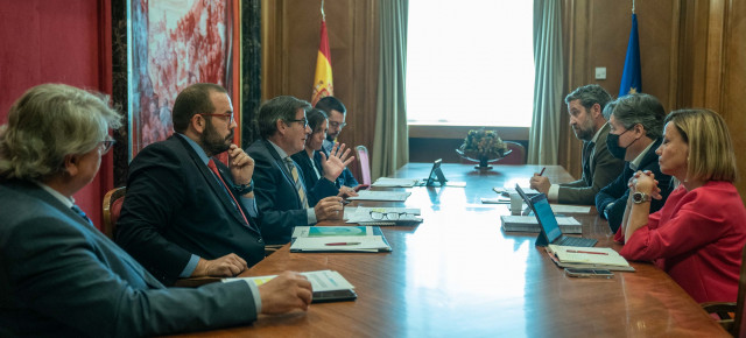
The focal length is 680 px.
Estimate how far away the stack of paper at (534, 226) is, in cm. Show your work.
Endpoints: (500, 223), (582, 225)
True span ≈ 32.1 cm
Apparent span = √((582 - 500)² + (225 - 223)²) = 82 px
Depth = focal length · true span / apparent span = 680 · 32.1 / 82 = 266.2 cm
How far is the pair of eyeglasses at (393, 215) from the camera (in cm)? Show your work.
Endpoints: (370, 215), (415, 216)
True span ≈ 18.9 cm
Apparent span = √((415 - 370)² + (216 - 215)²) = 45 px
Depth = focal length · true span / apparent span = 680 · 18.9 / 45 = 285.6 cm
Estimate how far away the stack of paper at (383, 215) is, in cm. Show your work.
Endpoints: (343, 215), (422, 217)
True span ≈ 33.5 cm
Apparent span = √((422 - 343)² + (217 - 215)²) = 79 px
Depth = focal length · true span / apparent span = 680 · 33.5 / 79 = 288.4 cm
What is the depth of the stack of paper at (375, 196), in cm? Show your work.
Endpoints: (350, 197), (406, 199)
True span ≈ 30.9 cm
Apparent span = √((406 - 350)² + (199 - 197)²) = 56 px
Depth = focal length · true span / apparent span = 680 · 30.9 / 56 = 375.2 cm
